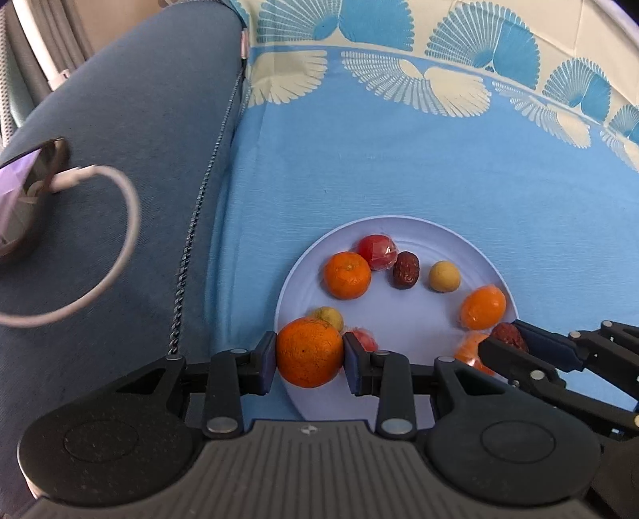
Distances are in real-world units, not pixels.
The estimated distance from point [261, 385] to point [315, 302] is 13.7 cm.
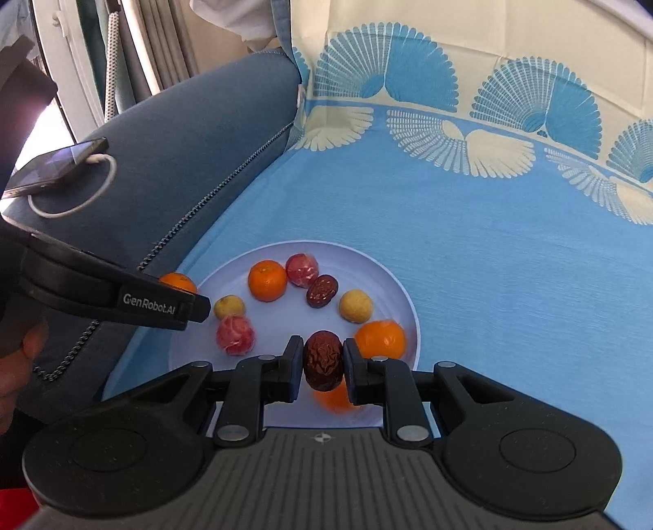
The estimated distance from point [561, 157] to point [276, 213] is 51.5 cm.
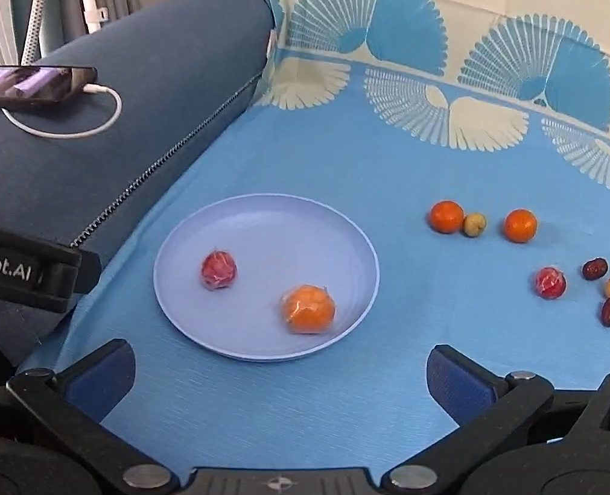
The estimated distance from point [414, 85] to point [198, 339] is 55.6 cm.
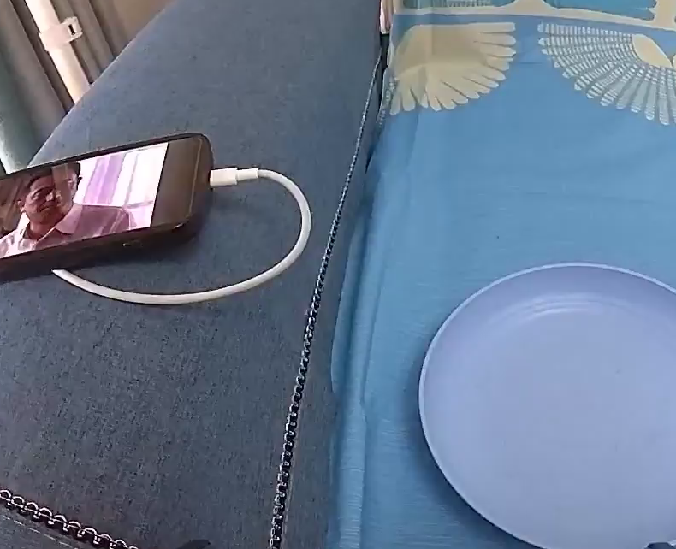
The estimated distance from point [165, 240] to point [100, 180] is 6.1 cm.
